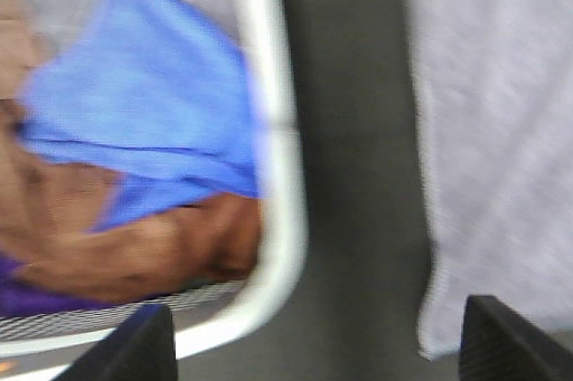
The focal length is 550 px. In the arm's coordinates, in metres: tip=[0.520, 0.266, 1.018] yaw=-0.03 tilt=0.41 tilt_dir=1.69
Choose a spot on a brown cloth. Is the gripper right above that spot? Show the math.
Brown cloth: pixel (36, 208)
Where the gripper would land: (328, 255)
Gap right in the image ~ -0.187 m
Gap up in the image ~ 0.030 m
Image right, in the arm's axes = (cos(yaw), sin(yaw)) = (cos(-0.03), sin(-0.03)) = (1.000, -0.030)
Image up, in the arm's axes = (-sin(yaw), cos(yaw)) = (0.030, 1.000)
Move = gap right * image right + gap up * image up = -0.187 * (1.000, -0.030) + 0.030 * (0.030, 1.000) = (-0.186, 0.036) m
Goal = tip + move = (0.520, 0.266) + (-0.186, 0.036) = (0.334, 0.302) m
Length of the move = sqrt((-0.186)**2 + 0.036**2) = 0.189 m
Lined up (within 0.02 m)? 0.189 >= 0.02, so no
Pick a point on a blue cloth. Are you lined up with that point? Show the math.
Blue cloth: pixel (148, 101)
Where the gripper would land: (328, 255)
Gap right in the image ~ -0.120 m
Gap up in the image ~ 0.103 m
Image right, in the arm's axes = (cos(yaw), sin(yaw)) = (cos(-0.03), sin(-0.03)) = (1.000, -0.030)
Image up, in the arm's axes = (-sin(yaw), cos(yaw)) = (0.030, 1.000)
Move = gap right * image right + gap up * image up = -0.120 * (1.000, -0.030) + 0.103 * (0.030, 1.000) = (-0.117, 0.107) m
Goal = tip + move = (0.520, 0.266) + (-0.117, 0.107) = (0.403, 0.373) m
Length of the move = sqrt((-0.117)**2 + 0.107**2) = 0.159 m
Lined up (within 0.02 m)? 0.159 >= 0.02, so no
